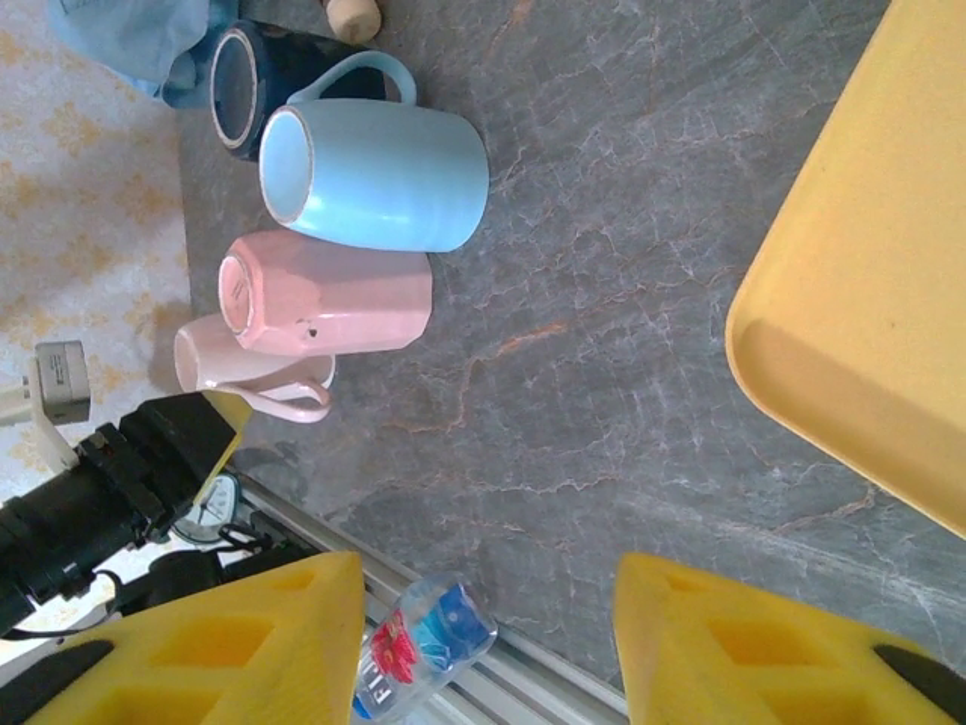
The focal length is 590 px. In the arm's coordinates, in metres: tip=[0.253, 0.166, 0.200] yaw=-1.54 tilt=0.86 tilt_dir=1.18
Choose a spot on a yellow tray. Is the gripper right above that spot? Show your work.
Yellow tray: at (847, 317)
Going straight down, the gripper lands at: (848, 408)
Gap right in the picture ≈ -0.002 m
Gap up in the picture ≈ 0.033 m
Picture right, in the arm's axes = (cos(yaw), sin(yaw)) = (cos(-1.54), sin(-1.54)) = (0.031, -1.000)
Picture up, in the arm's axes = (-sin(yaw), cos(yaw)) = (1.000, 0.031)
Move = gap right × picture right + gap up × picture up = -0.002 × (0.031, -1.000) + 0.033 × (1.000, 0.031) = (0.033, 0.003) m
Goal = tip + move = (0.253, 0.166) + (0.033, 0.003) = (0.286, 0.169) m
Distance to move = √(0.033² + 0.003²) = 0.033 m
Lined up (within 0.02 m)? 0.033 ≥ 0.02, so no
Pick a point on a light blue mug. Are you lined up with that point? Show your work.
Light blue mug: at (356, 172)
Going straight down, the gripper lands at: (848, 408)
Gap right in the picture ≈ -0.194 m
Gap up in the picture ≈ 0.097 m
Picture right, in the arm's axes = (cos(yaw), sin(yaw)) = (cos(-1.54), sin(-1.54)) = (0.031, -1.000)
Picture up, in the arm's axes = (-sin(yaw), cos(yaw)) = (1.000, 0.031)
Move = gap right × picture right + gap up × picture up = -0.194 × (0.031, -1.000) + 0.097 × (1.000, 0.031) = (0.091, 0.197) m
Goal = tip + move = (0.253, 0.166) + (0.091, 0.197) = (0.344, 0.363) m
Distance to move = √(0.091² + 0.197²) = 0.217 m
Lined up (within 0.02 m)? 0.217 ≥ 0.02, so no
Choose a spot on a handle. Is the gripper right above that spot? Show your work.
Handle: at (370, 59)
Going straight down, the gripper lands at: (848, 408)
Gap right in the picture ≈ -0.247 m
Gap up in the picture ≈ 0.173 m
Picture right, in the arm's axes = (cos(yaw), sin(yaw)) = (cos(-1.54), sin(-1.54)) = (0.031, -1.000)
Picture up, in the arm's axes = (-sin(yaw), cos(yaw)) = (1.000, 0.031)
Move = gap right × picture right + gap up × picture up = -0.247 × (0.031, -1.000) + 0.173 × (1.000, 0.031) = (0.165, 0.252) m
Goal = tip + move = (0.253, 0.166) + (0.165, 0.252) = (0.418, 0.418) m
Distance to move = √(0.165² + 0.252²) = 0.301 m
Lined up (within 0.02 m)? 0.301 ≥ 0.02, so no
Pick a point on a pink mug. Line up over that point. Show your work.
Pink mug: at (299, 295)
Going straight down, the gripper lands at: (848, 408)
Gap right in the picture ≈ -0.246 m
Gap up in the picture ≈ 0.038 m
Picture right, in the arm's axes = (cos(yaw), sin(yaw)) = (cos(-1.54), sin(-1.54)) = (0.031, -1.000)
Picture up, in the arm's axes = (-sin(yaw), cos(yaw)) = (1.000, 0.031)
Move = gap right × picture right + gap up × picture up = -0.246 × (0.031, -1.000) + 0.038 × (1.000, 0.031) = (0.030, 0.247) m
Goal = tip + move = (0.253, 0.166) + (0.030, 0.247) = (0.283, 0.413) m
Distance to move = √(0.030² + 0.247²) = 0.249 m
Lined up already (within 0.02 m)? 0.249 ≥ 0.02, so no
